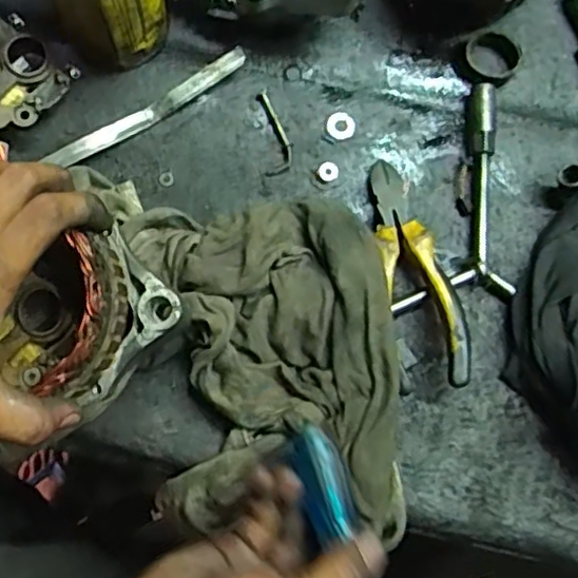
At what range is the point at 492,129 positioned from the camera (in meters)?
0.475

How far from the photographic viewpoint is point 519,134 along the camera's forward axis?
1.634 feet

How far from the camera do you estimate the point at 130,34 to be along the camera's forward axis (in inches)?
16.85

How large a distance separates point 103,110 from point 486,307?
0.986 ft

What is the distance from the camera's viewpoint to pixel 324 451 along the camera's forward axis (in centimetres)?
36.7

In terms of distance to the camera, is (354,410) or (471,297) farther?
(471,297)

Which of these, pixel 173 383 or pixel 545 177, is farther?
pixel 545 177

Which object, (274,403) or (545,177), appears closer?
(274,403)

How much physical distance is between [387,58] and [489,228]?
142mm

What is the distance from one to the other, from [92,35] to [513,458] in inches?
15.24

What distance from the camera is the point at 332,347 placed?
42.6 cm

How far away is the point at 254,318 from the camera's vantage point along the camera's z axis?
422 mm

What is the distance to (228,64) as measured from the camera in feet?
1.529

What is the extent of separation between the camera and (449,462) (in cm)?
44.7

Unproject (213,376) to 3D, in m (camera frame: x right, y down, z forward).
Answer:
(-0.048, 0.054, 0.420)

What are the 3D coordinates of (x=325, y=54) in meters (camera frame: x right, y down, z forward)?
(0.026, -0.173, 0.491)

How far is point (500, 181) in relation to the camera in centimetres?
49.0

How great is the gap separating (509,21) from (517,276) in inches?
7.55

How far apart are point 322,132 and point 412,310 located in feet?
0.459

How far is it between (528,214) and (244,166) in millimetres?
201

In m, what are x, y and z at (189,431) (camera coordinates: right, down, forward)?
(-0.065, 0.092, 0.435)
